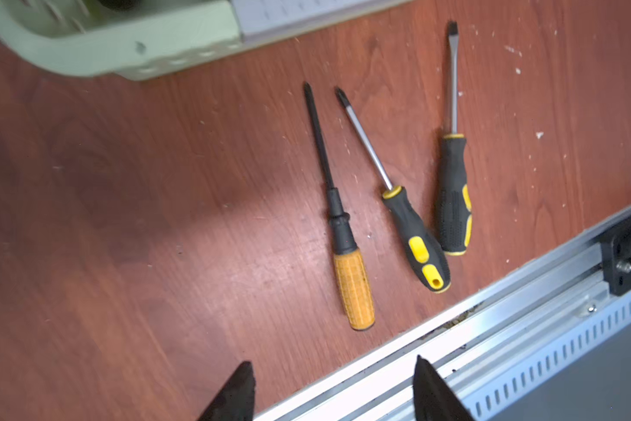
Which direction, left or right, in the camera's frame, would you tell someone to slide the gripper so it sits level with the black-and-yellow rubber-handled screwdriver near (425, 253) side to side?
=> Right
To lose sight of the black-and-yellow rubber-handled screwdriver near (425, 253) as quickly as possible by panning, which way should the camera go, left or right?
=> Left
